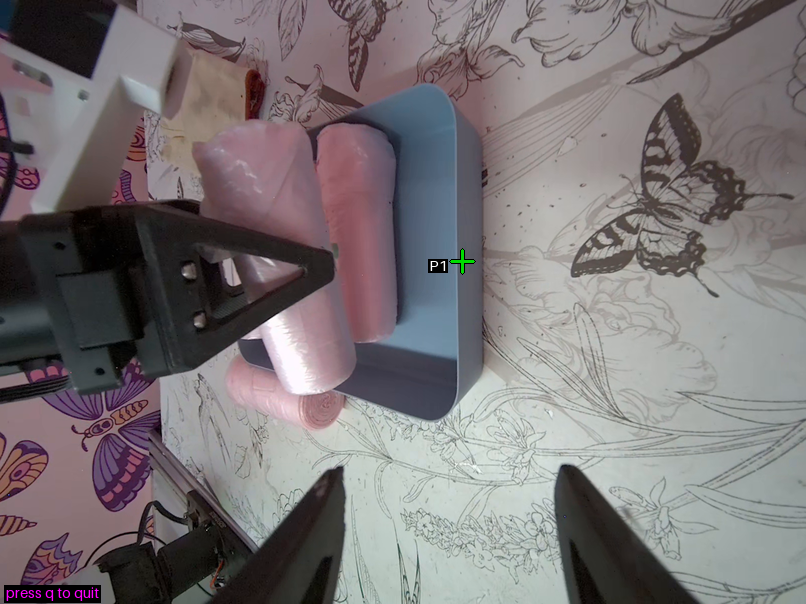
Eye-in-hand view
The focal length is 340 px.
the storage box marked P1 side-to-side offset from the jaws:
right by 0.5 centimetres
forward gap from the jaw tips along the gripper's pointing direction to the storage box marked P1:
12.2 centimetres
